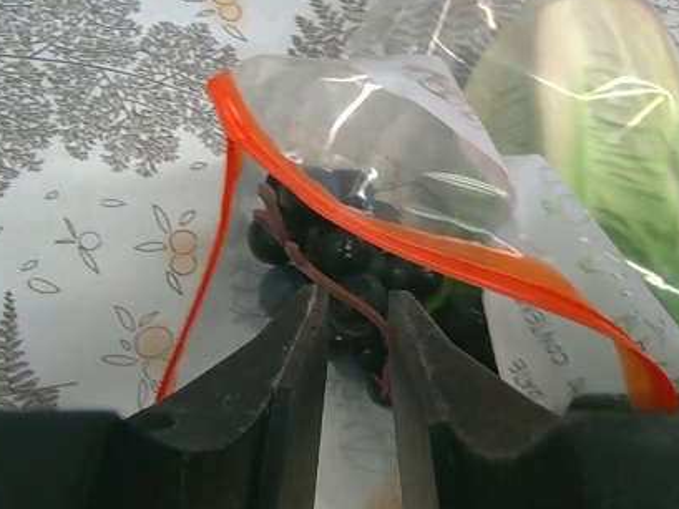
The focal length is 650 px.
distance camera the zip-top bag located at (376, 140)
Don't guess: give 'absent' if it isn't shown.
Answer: 14.0 cm
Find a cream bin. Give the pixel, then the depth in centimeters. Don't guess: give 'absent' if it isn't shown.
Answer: absent
